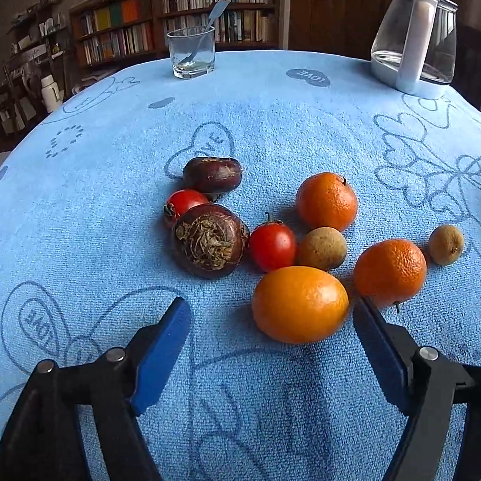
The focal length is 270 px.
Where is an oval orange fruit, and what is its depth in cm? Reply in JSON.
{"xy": [299, 304], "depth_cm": 10.8}
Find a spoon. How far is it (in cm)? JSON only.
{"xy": [220, 7], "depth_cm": 26.3}
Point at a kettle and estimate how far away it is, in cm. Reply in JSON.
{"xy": [413, 50], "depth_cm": 26.3}
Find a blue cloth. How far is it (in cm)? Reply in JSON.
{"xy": [62, 263], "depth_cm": 14.2}
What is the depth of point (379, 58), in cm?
37.6
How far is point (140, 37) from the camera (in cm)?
136.0
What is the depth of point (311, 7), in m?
1.27
